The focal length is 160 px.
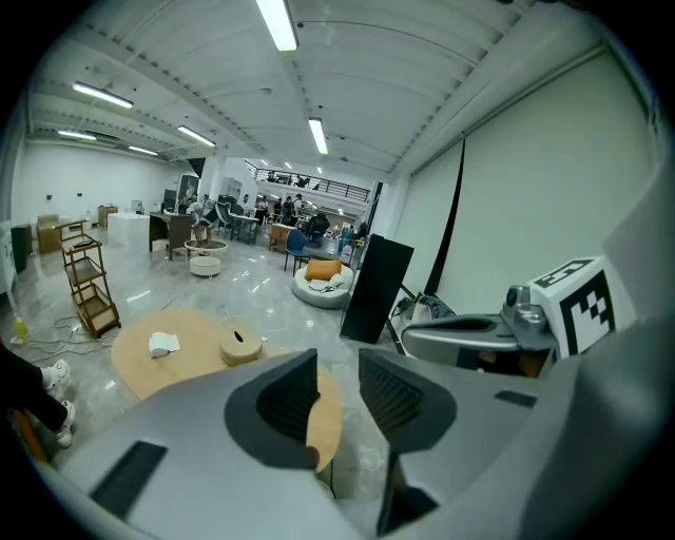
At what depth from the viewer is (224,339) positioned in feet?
1.613

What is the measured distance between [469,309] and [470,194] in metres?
1.101

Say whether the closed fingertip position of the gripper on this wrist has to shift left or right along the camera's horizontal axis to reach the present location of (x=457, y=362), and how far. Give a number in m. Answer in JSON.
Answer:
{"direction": "right", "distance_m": 0.089}

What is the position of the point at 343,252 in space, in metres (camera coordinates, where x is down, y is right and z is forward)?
(-0.457, 0.160, 4.092)

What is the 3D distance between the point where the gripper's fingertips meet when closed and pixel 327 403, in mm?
539

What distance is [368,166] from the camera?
3539 millimetres

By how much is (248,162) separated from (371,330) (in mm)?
6378

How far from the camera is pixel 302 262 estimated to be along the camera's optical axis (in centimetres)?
375.4

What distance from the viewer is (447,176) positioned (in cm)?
158.5

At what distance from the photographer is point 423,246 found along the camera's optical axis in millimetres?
1965

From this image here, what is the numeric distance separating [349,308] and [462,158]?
206.0 cm

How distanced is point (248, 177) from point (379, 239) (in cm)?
581.3

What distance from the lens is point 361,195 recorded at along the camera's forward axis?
208.90 inches

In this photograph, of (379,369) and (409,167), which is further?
(409,167)

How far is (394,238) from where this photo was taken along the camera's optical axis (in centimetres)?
319.9

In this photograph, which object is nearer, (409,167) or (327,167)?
(409,167)

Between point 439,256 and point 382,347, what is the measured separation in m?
1.140

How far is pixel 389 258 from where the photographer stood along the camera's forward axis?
4.222ft

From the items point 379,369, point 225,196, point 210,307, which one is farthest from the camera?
point 225,196

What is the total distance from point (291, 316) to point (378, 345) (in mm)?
955

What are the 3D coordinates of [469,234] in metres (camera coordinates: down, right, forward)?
(-0.325, 1.212, 1.187)

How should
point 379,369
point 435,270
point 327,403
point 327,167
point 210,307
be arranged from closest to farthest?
1. point 379,369
2. point 327,403
3. point 210,307
4. point 435,270
5. point 327,167

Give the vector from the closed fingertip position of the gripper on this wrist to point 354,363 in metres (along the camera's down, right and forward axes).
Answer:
(0.731, 0.141, 1.110)

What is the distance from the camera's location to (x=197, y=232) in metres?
2.153

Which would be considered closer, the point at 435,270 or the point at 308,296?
the point at 435,270

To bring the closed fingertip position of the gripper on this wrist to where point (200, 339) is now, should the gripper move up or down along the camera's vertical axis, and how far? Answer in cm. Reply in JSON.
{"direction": "down", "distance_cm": 24.6}

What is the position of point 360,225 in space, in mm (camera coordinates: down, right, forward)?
(-1669, 852, 5716)
